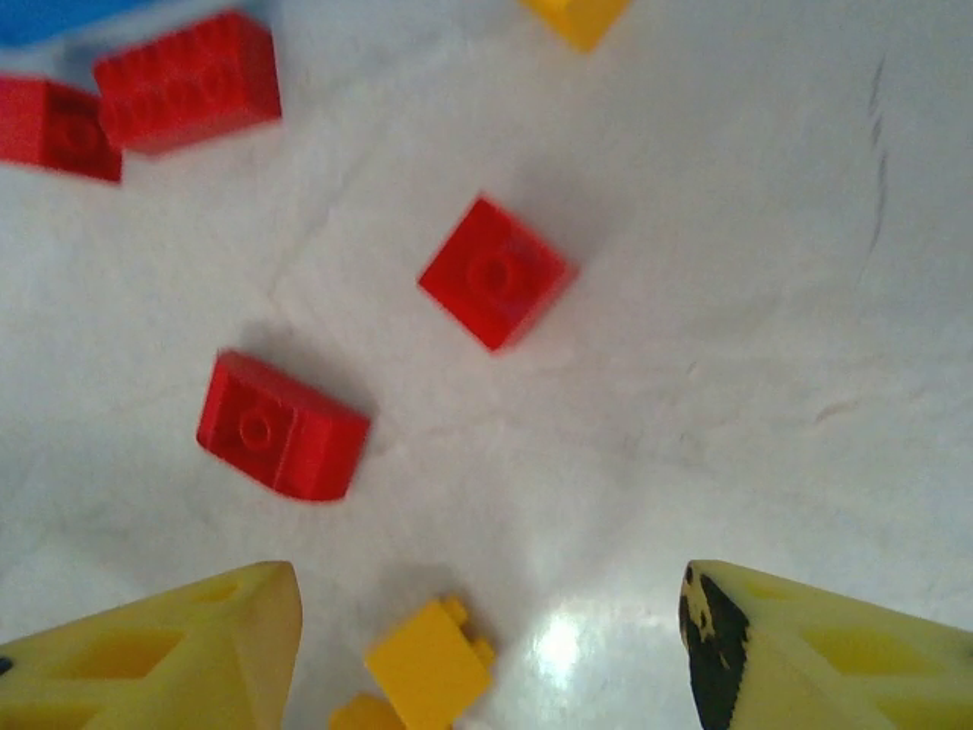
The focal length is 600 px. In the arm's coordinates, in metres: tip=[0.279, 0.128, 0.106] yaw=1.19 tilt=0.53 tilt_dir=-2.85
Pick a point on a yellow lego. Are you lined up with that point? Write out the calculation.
Yellow lego: at (429, 662)
Where the gripper would land: (594, 465)
Gap right in the picture ≈ -0.048 m
Gap up in the picture ≈ -0.061 m
Picture right, in the arm's axes = (cos(yaw), sin(yaw)) = (cos(1.19), sin(1.19)) = (0.372, 0.928)
Picture up, in the arm's axes = (-sin(yaw), cos(yaw)) = (-0.928, 0.372)
Move = gap right * picture right + gap up * picture up = -0.048 * (0.372, 0.928) + (-0.061) * (-0.928, 0.372) = (0.039, -0.067) m
Goal = tip + move = (0.279, 0.128) + (0.039, -0.067) = (0.318, 0.061) m
Length of the move = sqrt(0.039^2 + (-0.067)^2) = 0.078 m
Lined up (within 0.02 m)? 0.078 >= 0.02, so no
